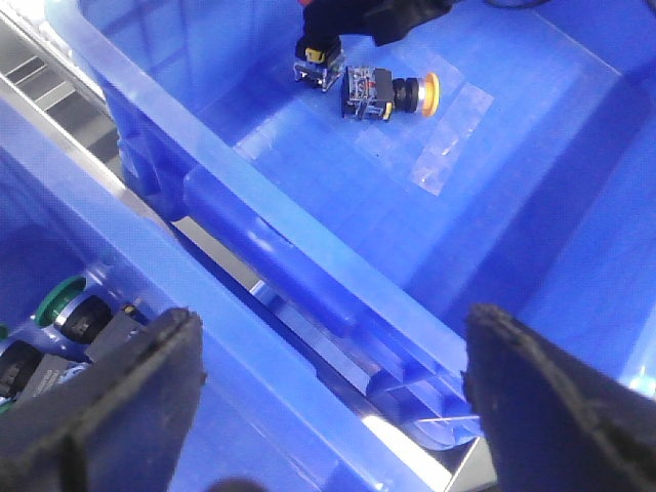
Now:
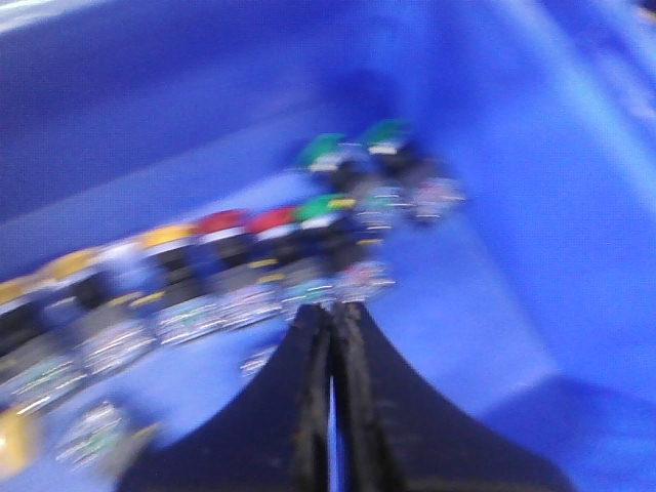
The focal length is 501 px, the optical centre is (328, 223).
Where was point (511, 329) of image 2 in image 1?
[269, 453]
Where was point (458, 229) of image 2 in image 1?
hidden
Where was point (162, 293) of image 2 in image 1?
out of view
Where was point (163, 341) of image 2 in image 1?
out of view
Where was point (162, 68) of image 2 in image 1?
out of view
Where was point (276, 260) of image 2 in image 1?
out of view
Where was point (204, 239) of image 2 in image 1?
out of view
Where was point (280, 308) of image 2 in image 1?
out of view
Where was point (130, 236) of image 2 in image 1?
out of view
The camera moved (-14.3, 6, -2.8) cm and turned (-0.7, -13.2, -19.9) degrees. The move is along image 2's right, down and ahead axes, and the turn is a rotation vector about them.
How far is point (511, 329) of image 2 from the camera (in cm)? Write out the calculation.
Match in image 1: (269, 453)
Lens distortion: small
Without the rotation = (269, 453) rotated by (0.7, 13.2, 19.9) degrees = (310, 428)
Parallax in x = 310 − 511 = -201 px
Pixels from centre = 310 − 328 = -18 px
Depth = (focal length × move right − pixels from centre × move ahead) / parallax = (501 × (-14.3) − (-18) × (-2.8)) / (-201) = (-7164.3 − 50.4) / (-201) = -7214.7 / (-201) = 35.9 cm
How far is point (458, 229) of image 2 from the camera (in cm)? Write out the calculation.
Match in image 1: hidden, so can't triangulate
Depth by eye ≈ 38.3 cm
